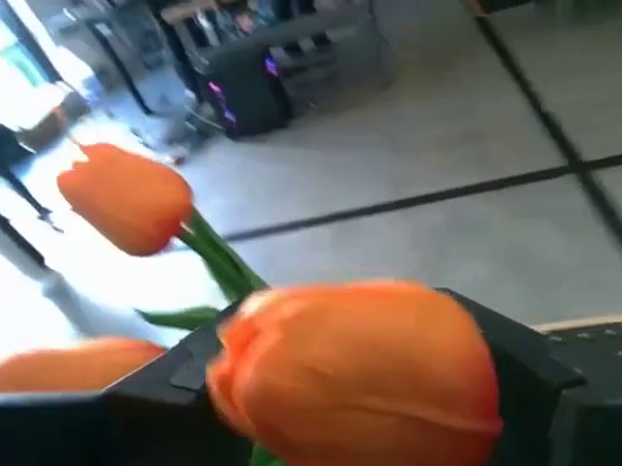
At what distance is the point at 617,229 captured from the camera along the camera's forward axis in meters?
1.466

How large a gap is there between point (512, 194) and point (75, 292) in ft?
7.329

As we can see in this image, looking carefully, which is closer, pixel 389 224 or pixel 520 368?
pixel 520 368

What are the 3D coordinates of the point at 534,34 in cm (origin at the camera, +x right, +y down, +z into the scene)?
(150.7, -133.5, 281.2)

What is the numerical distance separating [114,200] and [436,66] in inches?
123.94

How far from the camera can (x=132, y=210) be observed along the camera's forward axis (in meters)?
0.141

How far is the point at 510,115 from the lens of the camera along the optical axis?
220.6cm

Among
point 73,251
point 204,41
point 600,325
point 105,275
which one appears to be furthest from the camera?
point 204,41

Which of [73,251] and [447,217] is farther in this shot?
[73,251]

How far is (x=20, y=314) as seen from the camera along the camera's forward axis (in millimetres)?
2304

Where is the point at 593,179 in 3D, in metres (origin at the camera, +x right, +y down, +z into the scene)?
(1.138, -0.213, 1.678)

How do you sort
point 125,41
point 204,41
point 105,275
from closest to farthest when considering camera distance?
point 105,275
point 204,41
point 125,41

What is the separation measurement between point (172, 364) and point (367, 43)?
378.5 cm

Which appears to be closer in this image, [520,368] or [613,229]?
[520,368]

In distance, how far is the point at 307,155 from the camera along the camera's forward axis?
2.589 metres

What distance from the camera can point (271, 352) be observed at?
0.066m

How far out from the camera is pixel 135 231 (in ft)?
0.463

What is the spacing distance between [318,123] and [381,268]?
1.460 m

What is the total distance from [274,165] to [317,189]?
465mm

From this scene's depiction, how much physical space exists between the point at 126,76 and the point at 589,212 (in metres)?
3.509

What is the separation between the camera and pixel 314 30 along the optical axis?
274.3 centimetres

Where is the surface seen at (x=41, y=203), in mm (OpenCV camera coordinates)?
(-2015, -220, 3191)

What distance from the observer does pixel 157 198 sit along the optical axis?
144 mm
